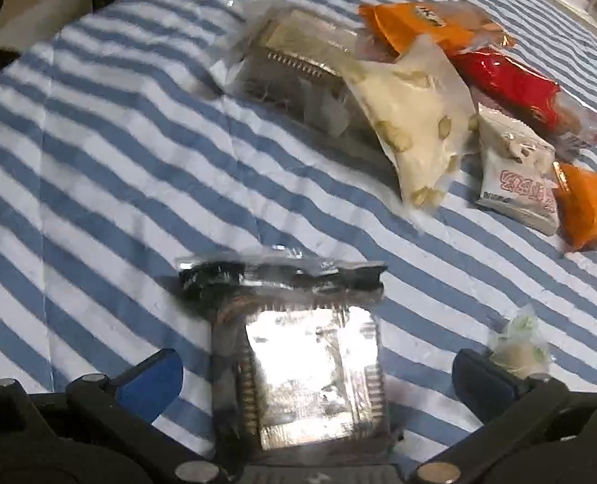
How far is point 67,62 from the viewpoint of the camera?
0.199m

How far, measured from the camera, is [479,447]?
65 mm

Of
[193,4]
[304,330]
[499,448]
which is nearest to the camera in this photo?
[499,448]

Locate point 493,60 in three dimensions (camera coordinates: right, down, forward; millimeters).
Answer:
(124, -119, 226)

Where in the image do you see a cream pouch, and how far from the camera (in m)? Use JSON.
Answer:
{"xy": [415, 120], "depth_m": 0.192}

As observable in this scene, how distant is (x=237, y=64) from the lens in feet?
0.651

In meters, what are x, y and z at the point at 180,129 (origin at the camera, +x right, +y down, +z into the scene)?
(-0.058, -0.055, 0.191)

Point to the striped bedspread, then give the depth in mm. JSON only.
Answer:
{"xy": [44, 186], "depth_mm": 162}

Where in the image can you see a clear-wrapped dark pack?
(289,71)

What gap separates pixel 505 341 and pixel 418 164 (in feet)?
0.315

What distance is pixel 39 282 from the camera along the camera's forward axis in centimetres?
14.5

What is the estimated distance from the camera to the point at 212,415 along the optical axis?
0.473 feet

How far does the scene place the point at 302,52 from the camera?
0.193 meters

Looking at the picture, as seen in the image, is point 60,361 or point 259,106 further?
point 259,106

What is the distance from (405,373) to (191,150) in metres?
0.142

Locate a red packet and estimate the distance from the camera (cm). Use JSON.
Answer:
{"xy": [523, 87], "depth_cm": 22.7}

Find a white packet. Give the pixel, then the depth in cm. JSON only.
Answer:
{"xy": [517, 180], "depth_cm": 20.2}

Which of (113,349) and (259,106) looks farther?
(259,106)

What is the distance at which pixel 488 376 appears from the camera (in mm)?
106

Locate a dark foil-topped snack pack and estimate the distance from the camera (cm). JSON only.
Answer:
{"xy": [305, 361], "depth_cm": 12.3}

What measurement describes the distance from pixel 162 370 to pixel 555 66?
398mm

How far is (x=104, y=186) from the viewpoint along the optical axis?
168 millimetres

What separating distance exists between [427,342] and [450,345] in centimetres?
1.2
